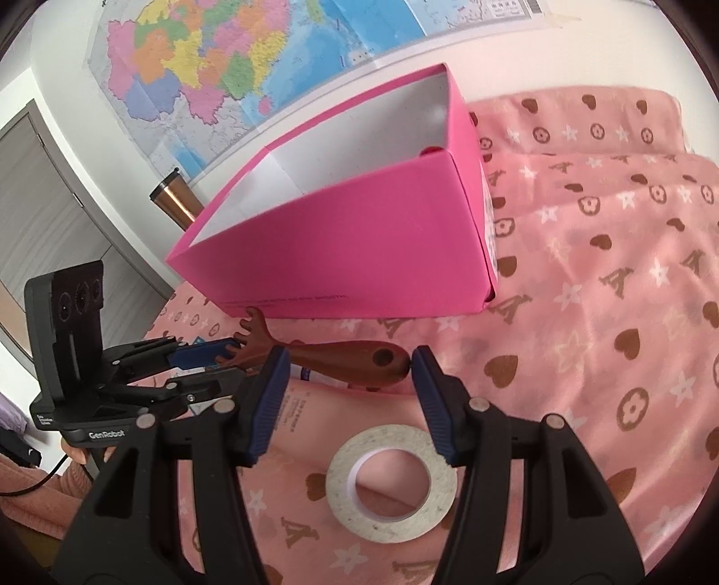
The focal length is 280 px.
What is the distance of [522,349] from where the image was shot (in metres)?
0.123

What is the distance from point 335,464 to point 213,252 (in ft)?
0.557

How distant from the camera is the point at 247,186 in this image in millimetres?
350

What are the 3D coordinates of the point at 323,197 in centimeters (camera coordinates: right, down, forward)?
(-1.1, -3.8, 12.1)

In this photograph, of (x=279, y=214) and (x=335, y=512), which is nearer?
(x=335, y=512)

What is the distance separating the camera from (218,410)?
7.3cm

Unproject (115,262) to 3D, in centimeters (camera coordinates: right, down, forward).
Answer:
(-120.7, -10.3, 104.9)

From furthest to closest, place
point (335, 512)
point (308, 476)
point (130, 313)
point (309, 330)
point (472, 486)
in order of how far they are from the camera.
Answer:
point (130, 313) → point (309, 330) → point (308, 476) → point (335, 512) → point (472, 486)

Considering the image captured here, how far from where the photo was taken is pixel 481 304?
149mm

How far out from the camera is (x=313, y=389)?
0.509 ft

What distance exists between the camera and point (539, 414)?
9.6 centimetres

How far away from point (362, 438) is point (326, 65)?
407 mm

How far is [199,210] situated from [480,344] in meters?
0.564

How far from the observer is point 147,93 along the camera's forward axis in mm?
398

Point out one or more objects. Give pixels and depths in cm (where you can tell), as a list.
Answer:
- tape roll (342, 486): 10.0 cm
- pink patterned cloth (607, 315)

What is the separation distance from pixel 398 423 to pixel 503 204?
0.190m

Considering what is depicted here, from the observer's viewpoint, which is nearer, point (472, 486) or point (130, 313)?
point (472, 486)

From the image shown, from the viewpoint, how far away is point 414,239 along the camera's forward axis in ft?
0.411
